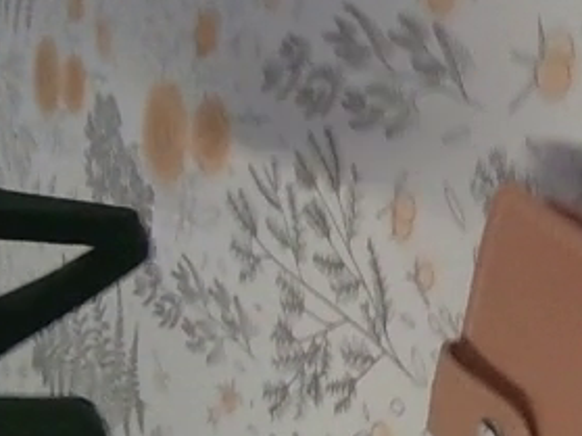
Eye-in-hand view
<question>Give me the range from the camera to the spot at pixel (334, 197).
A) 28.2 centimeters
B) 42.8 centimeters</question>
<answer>A</answer>
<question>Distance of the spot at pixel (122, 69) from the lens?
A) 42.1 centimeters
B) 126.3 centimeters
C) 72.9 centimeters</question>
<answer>A</answer>
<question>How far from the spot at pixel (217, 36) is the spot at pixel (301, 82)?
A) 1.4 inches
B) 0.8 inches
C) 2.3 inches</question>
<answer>C</answer>
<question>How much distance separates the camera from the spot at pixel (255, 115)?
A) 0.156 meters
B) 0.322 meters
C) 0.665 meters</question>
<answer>B</answer>
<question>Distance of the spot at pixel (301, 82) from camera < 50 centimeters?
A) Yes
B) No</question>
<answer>A</answer>
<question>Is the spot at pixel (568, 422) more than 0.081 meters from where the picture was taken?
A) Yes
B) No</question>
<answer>A</answer>
